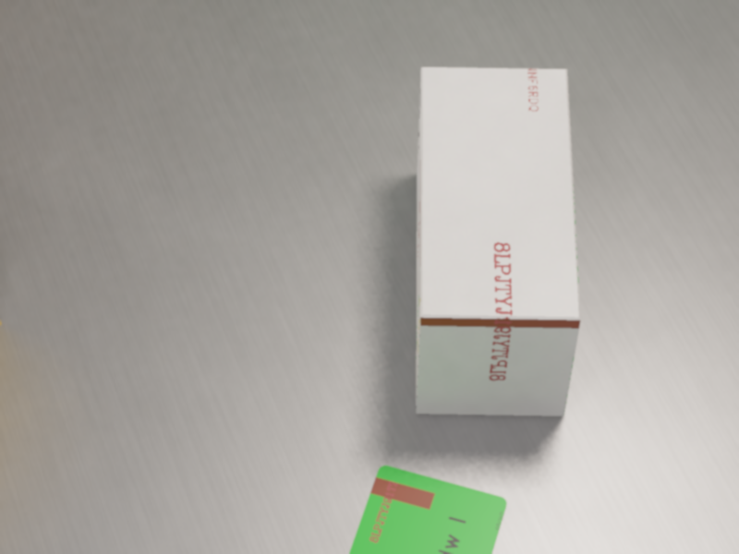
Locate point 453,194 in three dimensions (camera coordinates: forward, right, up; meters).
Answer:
(0.762, 0.033, 0.033)

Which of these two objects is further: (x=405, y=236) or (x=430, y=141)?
(x=405, y=236)

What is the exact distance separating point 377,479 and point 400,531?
0.03 meters

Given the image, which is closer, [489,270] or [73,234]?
[489,270]

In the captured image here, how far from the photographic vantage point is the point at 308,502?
76.5cm

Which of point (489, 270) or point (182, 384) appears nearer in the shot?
point (489, 270)

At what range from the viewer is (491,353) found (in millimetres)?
749

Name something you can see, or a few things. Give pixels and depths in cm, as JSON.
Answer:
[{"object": "box", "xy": [495, 243], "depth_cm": 74.8}]

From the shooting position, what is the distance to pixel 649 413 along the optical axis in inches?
31.09

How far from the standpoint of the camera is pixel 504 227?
0.75m

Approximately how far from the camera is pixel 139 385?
0.80 m

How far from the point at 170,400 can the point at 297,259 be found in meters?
0.09

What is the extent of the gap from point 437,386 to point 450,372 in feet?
0.04

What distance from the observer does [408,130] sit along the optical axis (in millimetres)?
875

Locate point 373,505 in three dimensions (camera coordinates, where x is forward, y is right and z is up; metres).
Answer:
(0.764, 0.002, -0.092)

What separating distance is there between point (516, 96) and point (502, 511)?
0.17 meters

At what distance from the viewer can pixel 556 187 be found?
764mm

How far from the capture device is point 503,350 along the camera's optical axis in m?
0.75
